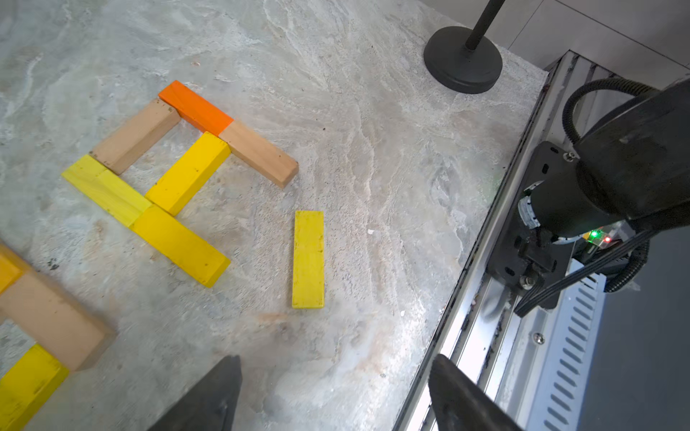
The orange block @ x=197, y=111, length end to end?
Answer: 0.086m
